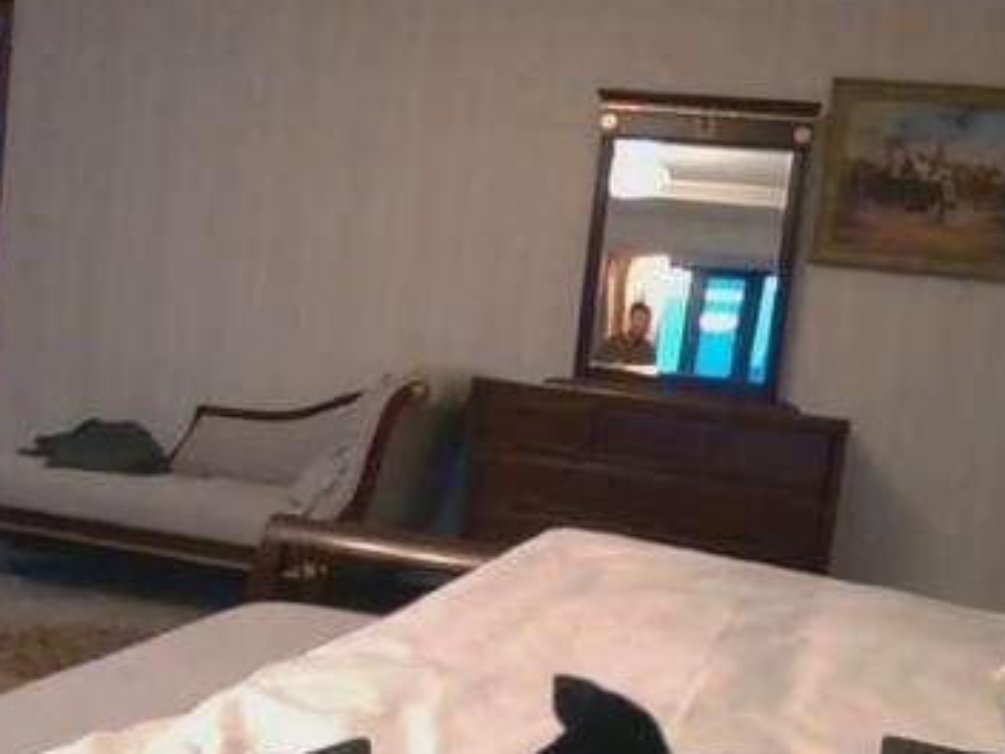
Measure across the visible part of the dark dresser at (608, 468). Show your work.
Actual size ≈ 112.1 cm
Opposite edges: (468, 456), (838, 489)
Size in the image = √((838 − 468)² + (489 − 456)²) = 371 px
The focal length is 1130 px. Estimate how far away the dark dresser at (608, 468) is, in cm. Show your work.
Depth = focal length × actual size / size in the image = 1130 × 112.1 / 371 = 341.4 cm
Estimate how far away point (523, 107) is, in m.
3.878
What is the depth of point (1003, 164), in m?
3.585
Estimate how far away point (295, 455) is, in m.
4.059
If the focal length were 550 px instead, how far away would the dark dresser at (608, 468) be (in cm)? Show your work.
Depth = focal length × actual size / size in the image = 550 × 112.1 / 371 = 166.2 cm
